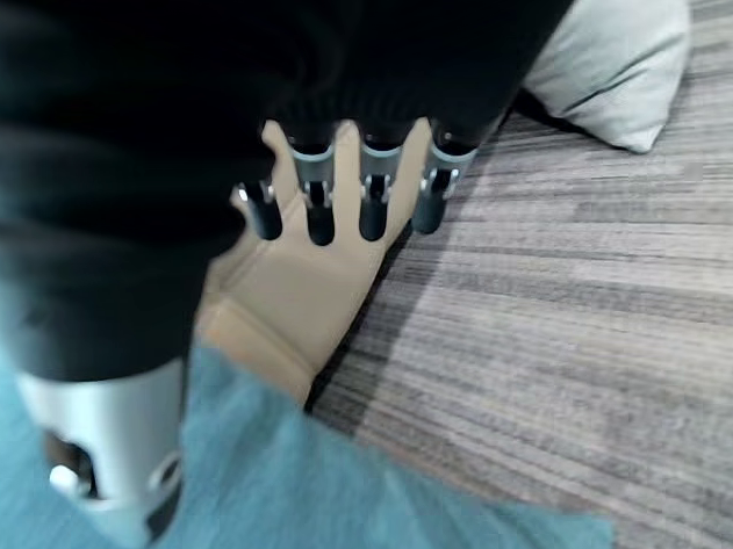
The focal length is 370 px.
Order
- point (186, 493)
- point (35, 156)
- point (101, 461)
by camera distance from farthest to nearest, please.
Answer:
point (186, 493)
point (101, 461)
point (35, 156)

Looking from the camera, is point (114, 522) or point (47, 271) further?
point (114, 522)

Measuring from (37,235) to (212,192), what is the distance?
0.02 metres

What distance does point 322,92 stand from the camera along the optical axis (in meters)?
0.07

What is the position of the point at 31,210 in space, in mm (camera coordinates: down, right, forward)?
(-8, -42, 45)

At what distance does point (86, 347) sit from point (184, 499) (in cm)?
14.6

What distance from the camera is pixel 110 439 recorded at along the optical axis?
6.3cm

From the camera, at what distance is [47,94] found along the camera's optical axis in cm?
3.9

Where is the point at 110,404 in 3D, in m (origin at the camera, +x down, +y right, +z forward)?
(0.022, -0.044, 0.061)

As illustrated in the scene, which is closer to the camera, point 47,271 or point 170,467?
point 47,271

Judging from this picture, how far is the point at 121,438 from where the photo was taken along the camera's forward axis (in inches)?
2.50

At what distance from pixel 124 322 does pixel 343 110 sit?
0.06m

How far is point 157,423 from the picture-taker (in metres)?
0.07

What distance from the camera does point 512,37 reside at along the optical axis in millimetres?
63

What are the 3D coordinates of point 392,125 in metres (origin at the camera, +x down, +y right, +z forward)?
(-0.043, 0.007, 0.108)

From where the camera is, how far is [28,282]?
48 millimetres

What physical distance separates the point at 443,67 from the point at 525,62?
1.6 cm

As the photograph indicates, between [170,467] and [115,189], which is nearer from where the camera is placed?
[115,189]

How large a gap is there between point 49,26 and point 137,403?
0.184ft

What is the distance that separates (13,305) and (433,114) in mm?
79

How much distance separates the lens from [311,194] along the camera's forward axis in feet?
0.53

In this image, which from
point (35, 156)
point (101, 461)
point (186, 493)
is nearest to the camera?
point (35, 156)

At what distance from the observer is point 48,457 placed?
0.06 m
